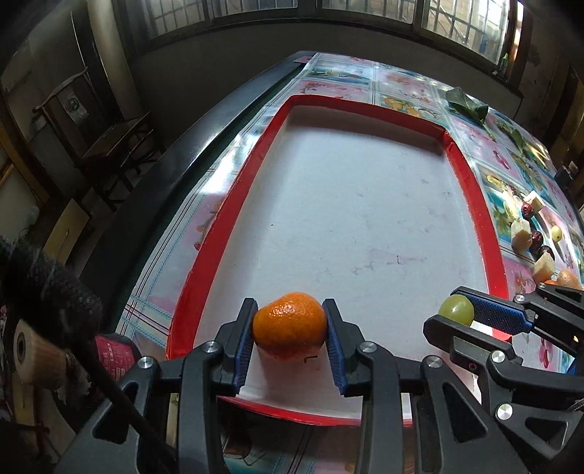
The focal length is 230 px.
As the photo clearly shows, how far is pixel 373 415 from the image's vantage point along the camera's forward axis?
4.5 centimetres

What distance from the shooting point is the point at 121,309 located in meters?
0.134

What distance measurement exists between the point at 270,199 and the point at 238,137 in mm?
114

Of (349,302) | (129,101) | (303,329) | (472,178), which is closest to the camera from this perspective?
(303,329)

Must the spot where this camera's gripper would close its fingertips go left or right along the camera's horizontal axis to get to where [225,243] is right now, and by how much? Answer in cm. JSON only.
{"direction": "left", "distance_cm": 4.3}

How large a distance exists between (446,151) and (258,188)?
8.67 inches

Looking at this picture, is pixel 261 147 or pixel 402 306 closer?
pixel 402 306

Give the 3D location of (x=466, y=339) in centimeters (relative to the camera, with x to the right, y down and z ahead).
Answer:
(8.1, 4.3, 7.2)

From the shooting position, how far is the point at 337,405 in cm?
10.2

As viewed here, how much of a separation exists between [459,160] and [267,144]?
0.663ft

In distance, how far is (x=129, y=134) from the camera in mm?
856

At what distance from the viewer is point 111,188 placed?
115.8cm

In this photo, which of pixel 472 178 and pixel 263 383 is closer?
pixel 263 383

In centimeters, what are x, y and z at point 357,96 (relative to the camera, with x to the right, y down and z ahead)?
(11.0, -24.4, 29.5)

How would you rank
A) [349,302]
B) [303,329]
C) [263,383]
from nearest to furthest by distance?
[303,329], [263,383], [349,302]

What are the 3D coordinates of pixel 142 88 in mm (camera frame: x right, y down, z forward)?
(-1134, -1220, 1122)

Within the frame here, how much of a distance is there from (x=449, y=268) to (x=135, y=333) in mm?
240

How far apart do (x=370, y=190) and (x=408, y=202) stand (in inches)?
1.43

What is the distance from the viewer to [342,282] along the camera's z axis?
0.460ft

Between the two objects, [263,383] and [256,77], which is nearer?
[263,383]

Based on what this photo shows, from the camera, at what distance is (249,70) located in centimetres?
105.4

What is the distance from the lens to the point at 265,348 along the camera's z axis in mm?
90

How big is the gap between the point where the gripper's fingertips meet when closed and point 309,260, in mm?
34

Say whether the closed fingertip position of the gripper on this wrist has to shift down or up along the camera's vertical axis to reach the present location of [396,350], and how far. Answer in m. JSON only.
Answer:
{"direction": "down", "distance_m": 0.029}

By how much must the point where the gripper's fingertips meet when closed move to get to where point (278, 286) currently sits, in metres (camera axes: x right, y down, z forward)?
(-0.007, -0.010, 0.009)

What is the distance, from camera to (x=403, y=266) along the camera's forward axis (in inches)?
5.65

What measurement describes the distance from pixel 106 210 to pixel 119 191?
16.9 cm
